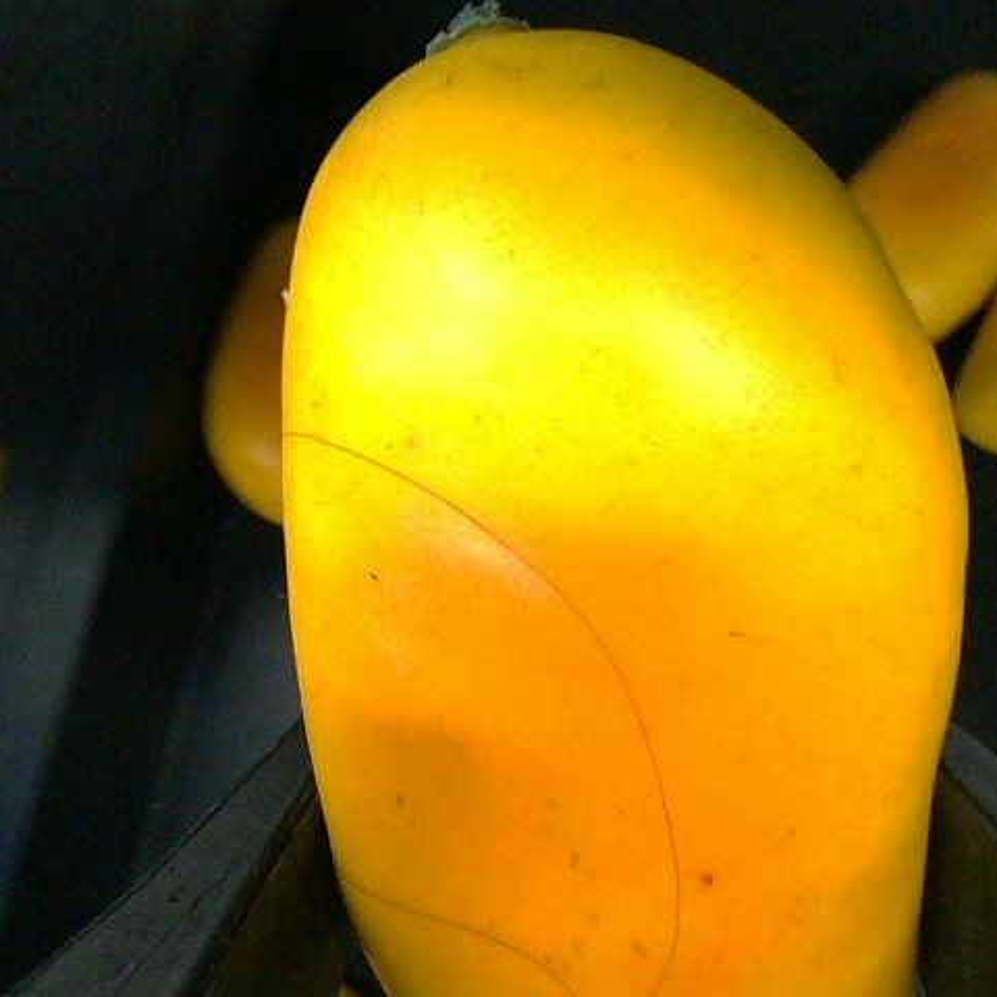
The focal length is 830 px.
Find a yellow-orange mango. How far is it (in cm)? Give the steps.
Pixel: (613, 520)
Edges: (285, 513), (964, 513)
Span in pixels = 964 - 285 = 679 px
Real span ≈ 5.5 cm
Distance from the camera = focal length * real span / span in pixels = 830 * 5.5 / 679 = 6.7 cm
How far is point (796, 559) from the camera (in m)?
0.061
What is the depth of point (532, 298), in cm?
6.1
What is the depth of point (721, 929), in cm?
6.5
